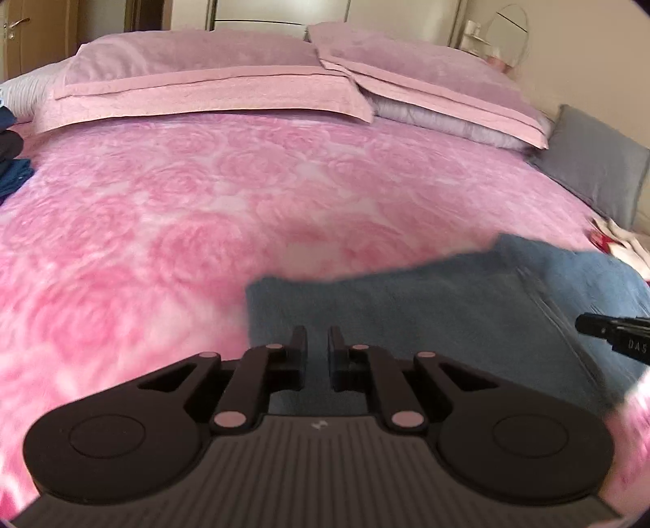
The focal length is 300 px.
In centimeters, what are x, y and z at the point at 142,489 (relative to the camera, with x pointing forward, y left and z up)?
(3.6, 3.1, -4.0)

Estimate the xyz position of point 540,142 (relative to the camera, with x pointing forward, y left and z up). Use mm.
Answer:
(704, -689, 380)

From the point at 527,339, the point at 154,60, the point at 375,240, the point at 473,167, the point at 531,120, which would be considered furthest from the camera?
the point at 531,120

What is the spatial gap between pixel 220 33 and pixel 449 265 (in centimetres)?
69.1

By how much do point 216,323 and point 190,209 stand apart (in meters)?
0.156

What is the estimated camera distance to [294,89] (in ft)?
1.686

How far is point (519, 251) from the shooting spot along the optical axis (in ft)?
0.973

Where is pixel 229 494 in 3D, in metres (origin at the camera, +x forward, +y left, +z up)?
(0.040, 0.015, -0.039)

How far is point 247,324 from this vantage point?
20.8 cm

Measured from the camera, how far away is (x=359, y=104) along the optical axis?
22.17 inches

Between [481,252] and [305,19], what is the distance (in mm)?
1983

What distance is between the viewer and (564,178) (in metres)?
0.685

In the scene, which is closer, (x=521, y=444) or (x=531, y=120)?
(x=521, y=444)

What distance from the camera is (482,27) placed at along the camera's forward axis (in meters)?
1.266

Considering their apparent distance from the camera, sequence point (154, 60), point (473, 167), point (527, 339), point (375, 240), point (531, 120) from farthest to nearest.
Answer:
point (531, 120) > point (473, 167) > point (154, 60) > point (375, 240) > point (527, 339)

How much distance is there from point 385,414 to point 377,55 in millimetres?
725

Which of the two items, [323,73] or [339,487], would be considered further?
[323,73]

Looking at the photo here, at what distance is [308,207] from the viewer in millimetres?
344

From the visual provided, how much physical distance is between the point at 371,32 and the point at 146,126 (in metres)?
0.626

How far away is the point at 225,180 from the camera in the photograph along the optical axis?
0.360 meters

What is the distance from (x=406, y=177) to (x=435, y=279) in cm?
25.9

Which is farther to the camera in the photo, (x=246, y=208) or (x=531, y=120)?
(x=531, y=120)

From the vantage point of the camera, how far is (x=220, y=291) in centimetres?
22.8
